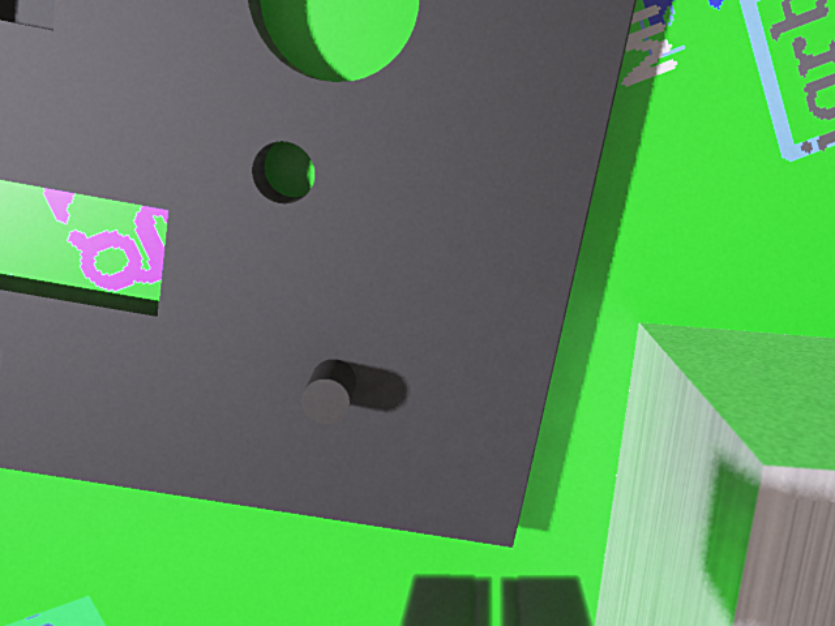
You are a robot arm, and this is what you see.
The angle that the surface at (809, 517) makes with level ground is 0°.
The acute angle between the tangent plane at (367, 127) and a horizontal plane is 0°.
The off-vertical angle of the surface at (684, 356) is 0°.
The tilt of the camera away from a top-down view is 15°.
